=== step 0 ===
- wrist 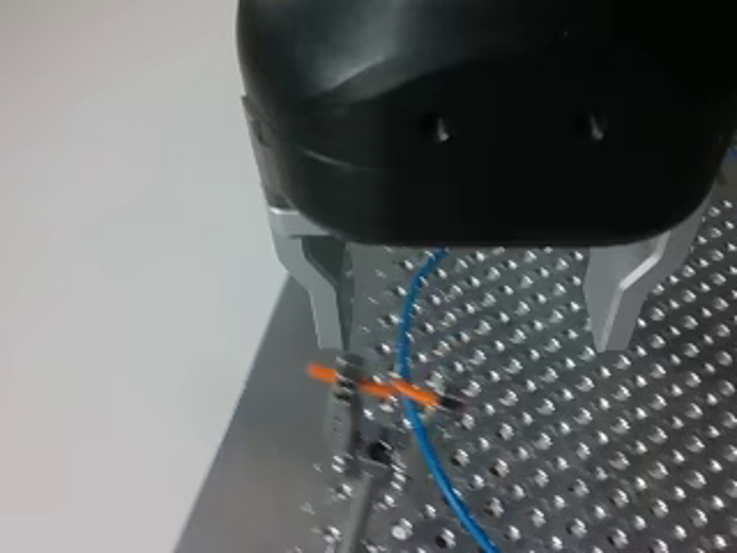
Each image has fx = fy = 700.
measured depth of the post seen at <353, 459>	8in
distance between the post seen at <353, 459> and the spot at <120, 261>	9in
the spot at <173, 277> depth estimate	15in
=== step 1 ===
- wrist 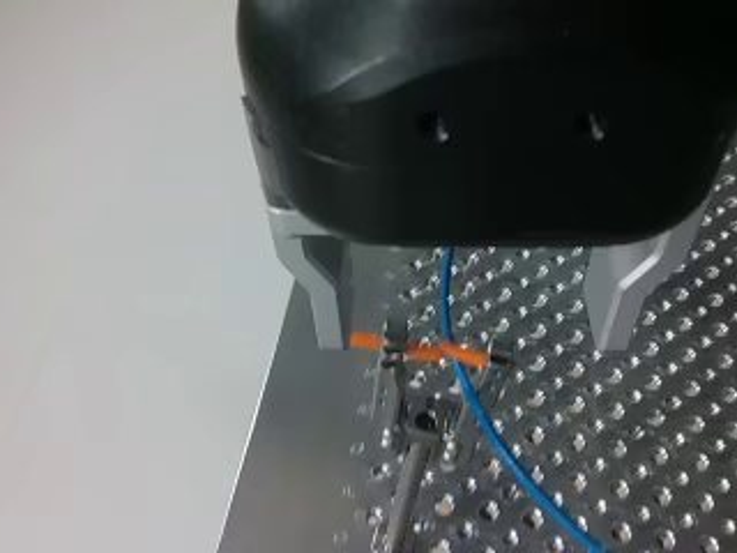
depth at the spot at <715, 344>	14in
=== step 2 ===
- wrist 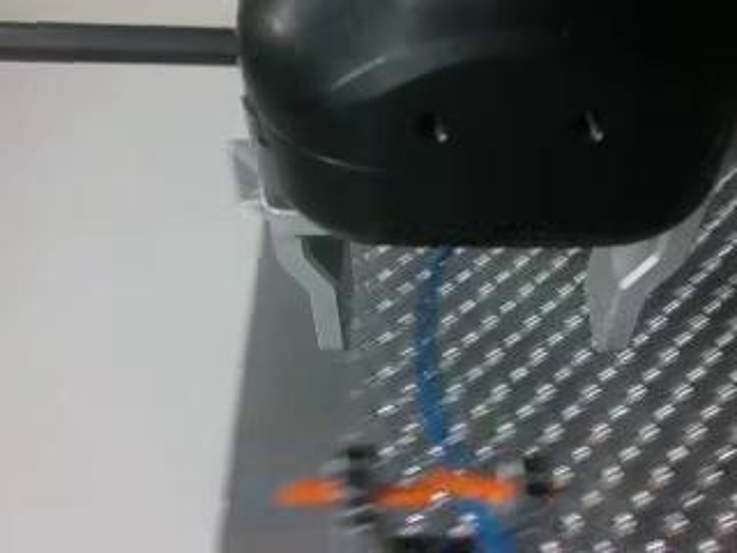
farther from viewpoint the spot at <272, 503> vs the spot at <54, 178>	the spot at <54, 178>
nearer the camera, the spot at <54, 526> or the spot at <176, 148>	the spot at <54, 526>
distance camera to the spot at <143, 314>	14in
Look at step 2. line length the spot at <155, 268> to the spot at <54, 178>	4in
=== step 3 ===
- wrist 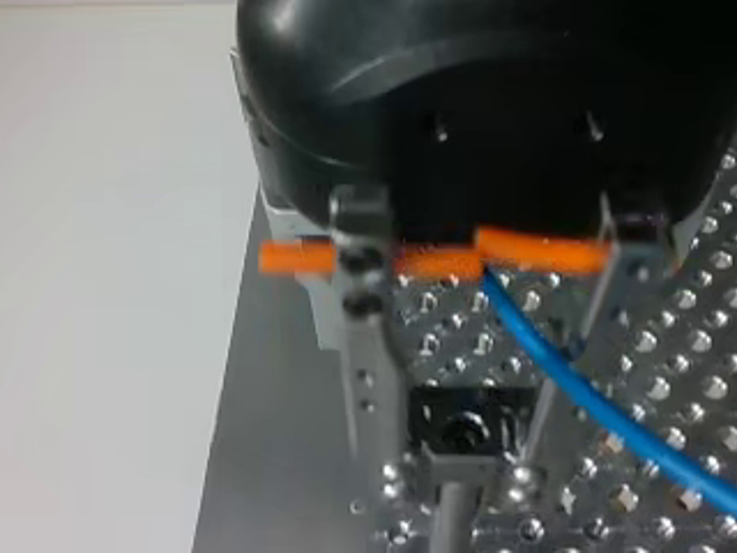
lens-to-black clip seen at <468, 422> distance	4in
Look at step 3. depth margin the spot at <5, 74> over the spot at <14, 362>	5in
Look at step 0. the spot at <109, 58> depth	20in
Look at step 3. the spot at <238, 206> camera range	12in
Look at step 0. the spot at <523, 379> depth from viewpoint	14in
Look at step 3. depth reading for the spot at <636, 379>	10in
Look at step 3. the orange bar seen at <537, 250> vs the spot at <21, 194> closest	the orange bar seen at <537, 250>
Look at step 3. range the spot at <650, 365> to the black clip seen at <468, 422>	7in
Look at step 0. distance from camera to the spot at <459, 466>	13in
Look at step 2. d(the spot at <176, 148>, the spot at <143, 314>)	5in
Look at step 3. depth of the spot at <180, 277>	11in
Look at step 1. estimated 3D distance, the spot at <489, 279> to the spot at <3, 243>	10in
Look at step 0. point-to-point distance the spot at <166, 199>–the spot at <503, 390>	9in
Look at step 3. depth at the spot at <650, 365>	10in
